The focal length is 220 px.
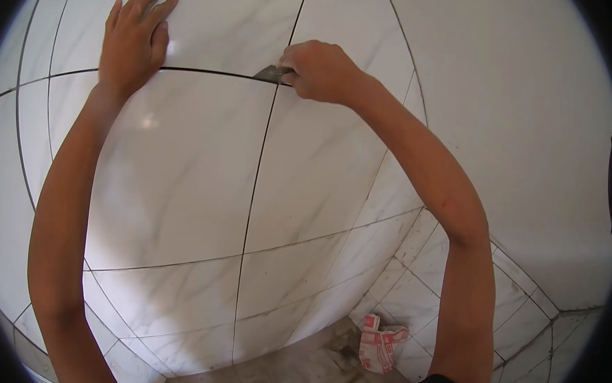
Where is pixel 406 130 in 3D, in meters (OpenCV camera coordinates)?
(0.119, -0.071, 0.225)

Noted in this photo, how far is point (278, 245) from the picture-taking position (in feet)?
1.849

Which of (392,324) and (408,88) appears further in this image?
(392,324)

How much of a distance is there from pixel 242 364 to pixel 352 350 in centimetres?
86.6

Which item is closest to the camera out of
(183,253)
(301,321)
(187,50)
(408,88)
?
(187,50)

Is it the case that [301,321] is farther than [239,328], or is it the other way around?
[301,321]

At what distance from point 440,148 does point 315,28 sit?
531mm

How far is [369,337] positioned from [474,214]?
4.972 ft

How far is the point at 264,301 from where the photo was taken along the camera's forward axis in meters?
0.704

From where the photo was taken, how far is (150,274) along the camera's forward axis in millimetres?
365

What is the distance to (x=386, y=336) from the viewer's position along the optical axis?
115.6 centimetres

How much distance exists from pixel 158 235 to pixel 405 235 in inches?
52.38

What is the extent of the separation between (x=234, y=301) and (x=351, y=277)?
666 millimetres

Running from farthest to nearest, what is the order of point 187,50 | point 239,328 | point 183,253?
point 239,328, point 183,253, point 187,50

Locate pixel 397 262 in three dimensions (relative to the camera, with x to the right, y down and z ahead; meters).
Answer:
(0.617, 0.478, 1.297)

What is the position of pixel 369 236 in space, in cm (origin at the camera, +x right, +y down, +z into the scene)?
(27.5, 19.7, 89.2)

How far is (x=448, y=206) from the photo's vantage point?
22.4 centimetres

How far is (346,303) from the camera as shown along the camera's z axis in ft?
4.504

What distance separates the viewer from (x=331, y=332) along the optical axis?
1501 mm

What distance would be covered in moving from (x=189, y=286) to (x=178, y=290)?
3.3 centimetres

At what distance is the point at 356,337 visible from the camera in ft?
4.892

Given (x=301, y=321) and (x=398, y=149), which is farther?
(x=301, y=321)

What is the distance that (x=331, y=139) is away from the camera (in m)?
0.460
